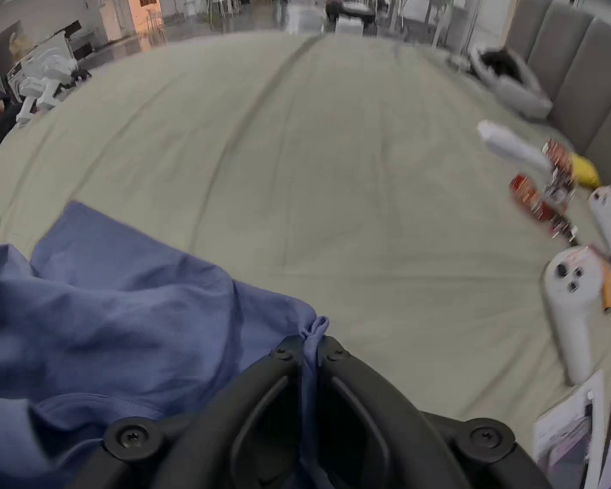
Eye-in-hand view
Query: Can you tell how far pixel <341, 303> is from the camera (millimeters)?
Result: About 160 millimeters.
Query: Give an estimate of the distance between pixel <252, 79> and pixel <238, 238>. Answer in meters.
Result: I get 0.292 meters.
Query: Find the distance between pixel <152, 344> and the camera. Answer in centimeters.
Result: Its depth is about 12.8 centimeters.
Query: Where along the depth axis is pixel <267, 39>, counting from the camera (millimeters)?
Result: Roughly 465 millimeters from the viewpoint.
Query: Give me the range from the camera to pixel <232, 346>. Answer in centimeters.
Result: Pixel <232, 346> sits about 13.5 centimeters away.
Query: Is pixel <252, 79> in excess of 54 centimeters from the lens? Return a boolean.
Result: False
